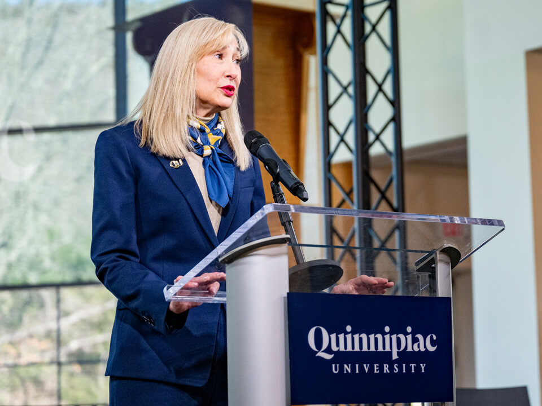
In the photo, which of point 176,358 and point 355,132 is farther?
point 355,132

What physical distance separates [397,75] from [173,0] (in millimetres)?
2094

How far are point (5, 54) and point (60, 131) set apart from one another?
0.41 metres

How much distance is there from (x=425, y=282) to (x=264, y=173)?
249 cm

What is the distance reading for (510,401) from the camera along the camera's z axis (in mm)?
3838

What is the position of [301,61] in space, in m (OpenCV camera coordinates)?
(0.26, -1.20, 6.81)

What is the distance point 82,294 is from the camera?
3517 mm

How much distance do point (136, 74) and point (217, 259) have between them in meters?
2.55

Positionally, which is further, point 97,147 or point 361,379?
point 97,147

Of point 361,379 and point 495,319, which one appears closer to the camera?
point 361,379

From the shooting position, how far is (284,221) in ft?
4.14

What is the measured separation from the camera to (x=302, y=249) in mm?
1291

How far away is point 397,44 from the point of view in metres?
5.24

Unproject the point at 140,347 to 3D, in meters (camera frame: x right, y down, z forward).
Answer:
(-0.25, 0.28, 1.56)

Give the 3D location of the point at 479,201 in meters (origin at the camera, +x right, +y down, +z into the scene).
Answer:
(1.65, -0.02, 6.37)

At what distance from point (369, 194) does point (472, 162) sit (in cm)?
158

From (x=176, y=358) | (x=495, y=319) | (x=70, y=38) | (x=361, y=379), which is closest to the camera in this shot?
(x=361, y=379)

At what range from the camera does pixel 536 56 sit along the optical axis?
20.0 ft

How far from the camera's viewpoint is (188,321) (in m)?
1.57

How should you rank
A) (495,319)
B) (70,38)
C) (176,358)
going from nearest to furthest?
(176,358)
(70,38)
(495,319)

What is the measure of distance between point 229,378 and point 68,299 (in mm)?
2316

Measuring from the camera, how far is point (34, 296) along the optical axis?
3.36 metres

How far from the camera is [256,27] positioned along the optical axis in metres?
6.69
